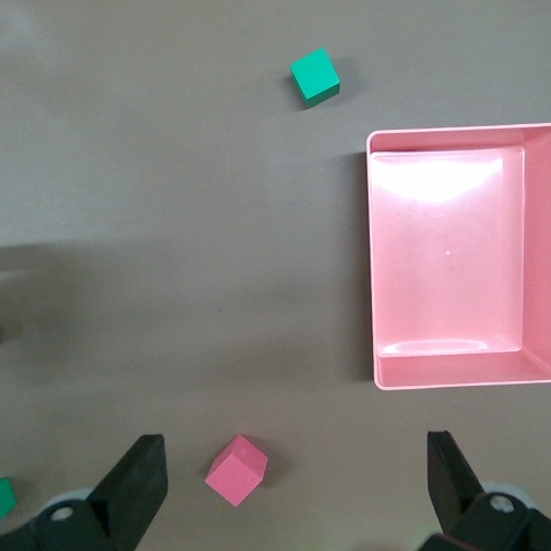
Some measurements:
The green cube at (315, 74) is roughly 4.9 centimeters across.
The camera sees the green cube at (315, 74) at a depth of 56.2 centimeters.
